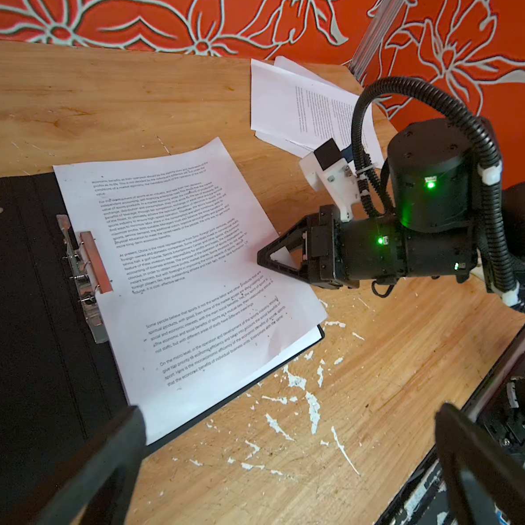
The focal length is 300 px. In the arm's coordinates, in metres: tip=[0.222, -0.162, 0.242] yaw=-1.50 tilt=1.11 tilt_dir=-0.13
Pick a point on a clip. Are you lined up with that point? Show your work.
Clip: at (87, 265)
Spot straight below the gripper: (190, 452)
Error right in the picture: about -0.130 m
Error up in the picture: about 0.152 m
Picture right, in the arm's axes = (cos(yaw), sin(yaw)) = (cos(-1.50), sin(-1.50)) = (0.071, -0.997)
Picture up, in the arm's axes = (-sin(yaw), cos(yaw)) = (0.997, 0.071)
Move = error right * picture right + error up * picture up = -0.130 * (0.071, -0.997) + 0.152 * (0.997, 0.071) = (0.142, 0.140) m
New position = tip + move = (0.222, -0.162) + (0.142, 0.140) = (0.364, -0.022) m
Distance to move = sqrt(0.142^2 + 0.140^2) = 0.199 m
Lined up (within 0.02 m)? 0.199 >= 0.02, so no
